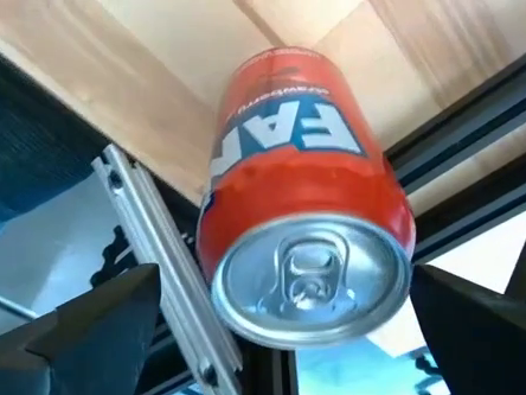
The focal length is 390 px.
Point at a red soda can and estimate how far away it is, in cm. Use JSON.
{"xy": [303, 239], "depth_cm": 10.6}
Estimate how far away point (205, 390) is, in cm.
19.8
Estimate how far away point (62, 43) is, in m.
0.185
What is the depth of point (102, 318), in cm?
7.4
